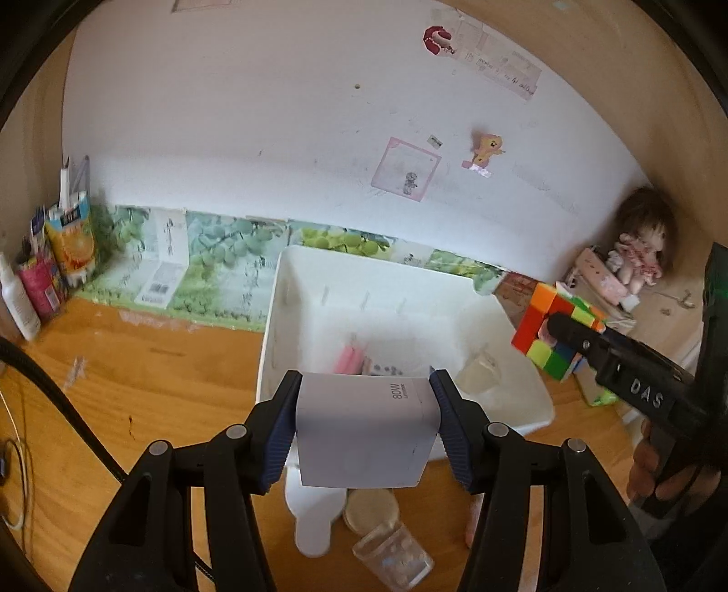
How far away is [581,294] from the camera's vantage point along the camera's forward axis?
1.361 feet

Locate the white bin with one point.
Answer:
(282,319)

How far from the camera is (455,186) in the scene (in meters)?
0.342

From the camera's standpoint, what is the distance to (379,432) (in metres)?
0.090

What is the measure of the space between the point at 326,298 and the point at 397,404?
30.8cm

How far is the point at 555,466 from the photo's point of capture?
0.054m

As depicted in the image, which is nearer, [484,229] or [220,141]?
[220,141]

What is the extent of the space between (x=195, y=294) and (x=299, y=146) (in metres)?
0.240

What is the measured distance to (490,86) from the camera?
0.243 metres

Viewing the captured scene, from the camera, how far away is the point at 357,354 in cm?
32.5

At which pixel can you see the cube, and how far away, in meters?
(526, 327), 0.183 meters

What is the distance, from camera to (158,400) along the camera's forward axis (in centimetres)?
22.3

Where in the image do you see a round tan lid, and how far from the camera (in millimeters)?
[370, 510], 202 millimeters

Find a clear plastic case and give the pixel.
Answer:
(394,560)

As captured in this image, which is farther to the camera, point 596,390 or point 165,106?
point 596,390

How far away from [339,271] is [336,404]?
0.940 feet

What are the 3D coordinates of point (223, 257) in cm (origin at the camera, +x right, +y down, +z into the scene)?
(-21.0, -7.0, 37.6)

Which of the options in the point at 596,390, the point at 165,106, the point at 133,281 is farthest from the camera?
the point at 596,390

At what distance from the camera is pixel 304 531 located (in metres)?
0.172

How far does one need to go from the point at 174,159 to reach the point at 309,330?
0.974ft

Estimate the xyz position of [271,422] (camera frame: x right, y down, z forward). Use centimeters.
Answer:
(-2.7, 3.5, 7.4)
